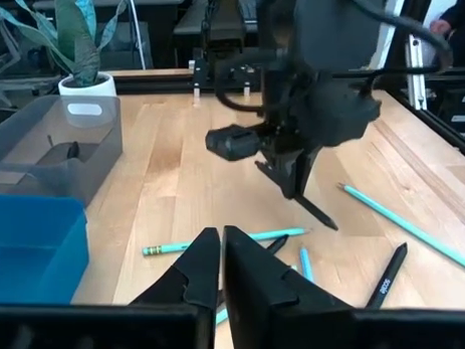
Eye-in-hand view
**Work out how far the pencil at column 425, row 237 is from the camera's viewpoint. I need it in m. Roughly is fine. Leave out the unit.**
0.34

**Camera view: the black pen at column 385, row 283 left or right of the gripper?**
right

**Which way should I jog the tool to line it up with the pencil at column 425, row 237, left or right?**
right

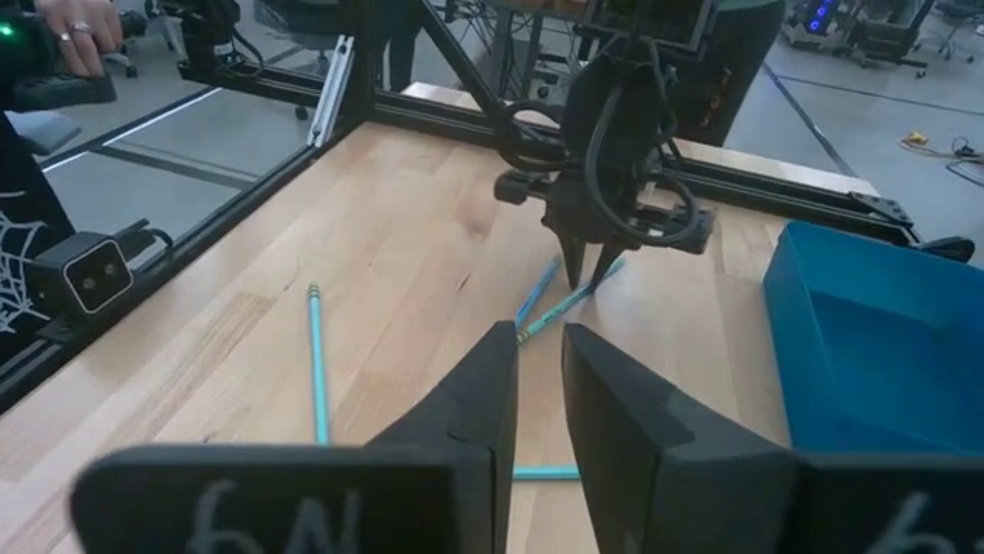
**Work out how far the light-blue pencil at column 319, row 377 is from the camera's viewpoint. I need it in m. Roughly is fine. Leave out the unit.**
0.35

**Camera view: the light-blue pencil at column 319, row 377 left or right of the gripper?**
left

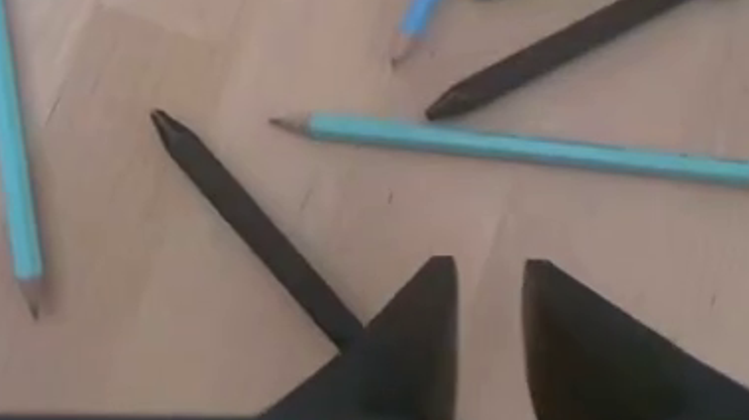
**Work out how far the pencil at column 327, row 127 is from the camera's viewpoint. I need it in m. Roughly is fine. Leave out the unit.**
0.19

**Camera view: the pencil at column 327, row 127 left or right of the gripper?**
left

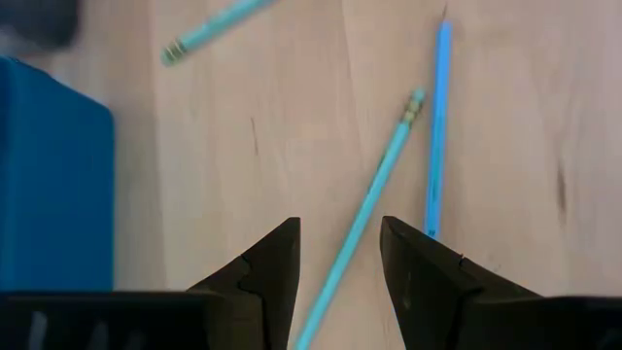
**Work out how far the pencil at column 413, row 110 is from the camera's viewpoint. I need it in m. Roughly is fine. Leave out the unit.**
0.18

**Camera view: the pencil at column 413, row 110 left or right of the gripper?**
right

